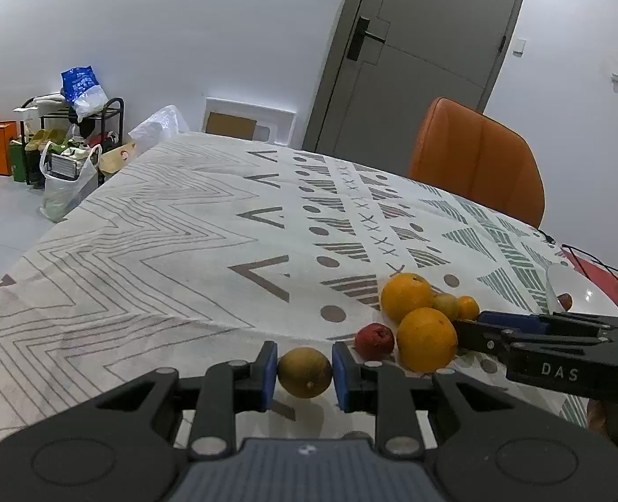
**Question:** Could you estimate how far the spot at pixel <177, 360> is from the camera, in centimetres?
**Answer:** ~16.3 centimetres

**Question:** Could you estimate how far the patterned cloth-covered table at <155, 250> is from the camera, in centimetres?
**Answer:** ~22.7 centimetres

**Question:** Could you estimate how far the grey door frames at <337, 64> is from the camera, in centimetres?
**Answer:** ~144.3 centimetres

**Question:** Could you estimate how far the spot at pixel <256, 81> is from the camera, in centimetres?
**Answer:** ~148.4 centimetres

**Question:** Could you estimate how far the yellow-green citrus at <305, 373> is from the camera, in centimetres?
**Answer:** ~12.6 centimetres

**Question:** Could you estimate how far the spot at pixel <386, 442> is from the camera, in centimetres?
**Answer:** ~5.9 centimetres

